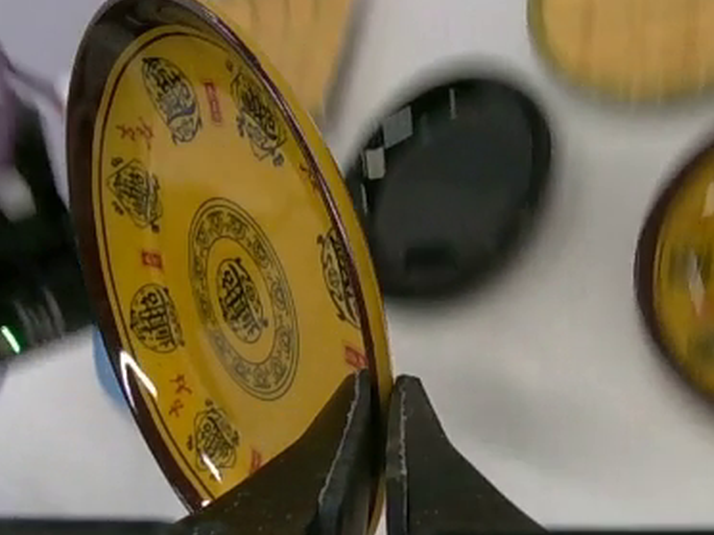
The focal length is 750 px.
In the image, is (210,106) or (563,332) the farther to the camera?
(563,332)

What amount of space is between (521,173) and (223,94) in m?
0.26

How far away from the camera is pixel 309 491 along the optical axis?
0.09m

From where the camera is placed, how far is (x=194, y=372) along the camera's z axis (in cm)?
22.0

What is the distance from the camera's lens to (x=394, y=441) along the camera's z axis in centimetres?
10.9

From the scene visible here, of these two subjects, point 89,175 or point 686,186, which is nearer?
point 89,175

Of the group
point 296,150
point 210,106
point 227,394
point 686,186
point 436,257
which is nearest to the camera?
point 296,150

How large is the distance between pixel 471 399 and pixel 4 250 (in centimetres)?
22.8

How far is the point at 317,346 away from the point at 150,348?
7.7 cm

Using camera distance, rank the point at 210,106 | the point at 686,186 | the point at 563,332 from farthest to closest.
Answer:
the point at 563,332
the point at 686,186
the point at 210,106

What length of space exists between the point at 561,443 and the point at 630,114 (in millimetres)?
172

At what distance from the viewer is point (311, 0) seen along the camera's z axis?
22.53 inches

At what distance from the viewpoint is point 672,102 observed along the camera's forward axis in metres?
0.37

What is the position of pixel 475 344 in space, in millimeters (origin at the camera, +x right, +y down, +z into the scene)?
(63, 41, 393)

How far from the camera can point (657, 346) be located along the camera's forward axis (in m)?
0.31

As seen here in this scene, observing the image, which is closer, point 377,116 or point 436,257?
point 436,257

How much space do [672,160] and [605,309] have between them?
0.08m

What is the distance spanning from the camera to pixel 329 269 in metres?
0.16

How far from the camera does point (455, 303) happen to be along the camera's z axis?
16.19 inches

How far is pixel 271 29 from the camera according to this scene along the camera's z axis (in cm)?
60.8

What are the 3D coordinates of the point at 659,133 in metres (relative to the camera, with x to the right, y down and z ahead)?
(0.150, -0.067, 0.365)

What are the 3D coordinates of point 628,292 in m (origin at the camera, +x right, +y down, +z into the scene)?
(0.128, 0.012, 0.345)

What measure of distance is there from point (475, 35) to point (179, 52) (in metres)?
0.33
